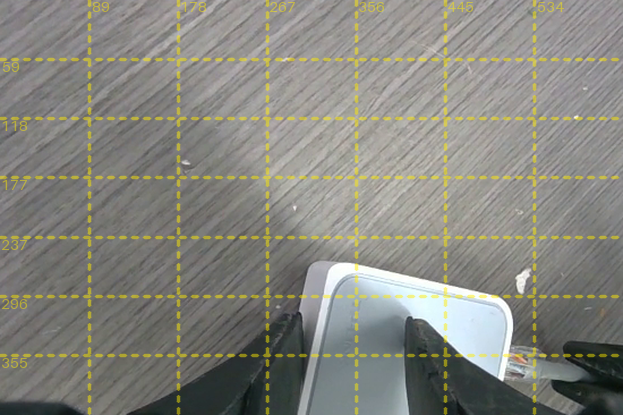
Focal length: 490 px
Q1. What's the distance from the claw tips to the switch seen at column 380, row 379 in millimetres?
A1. The switch seen at column 380, row 379 is 18 millimeters away.

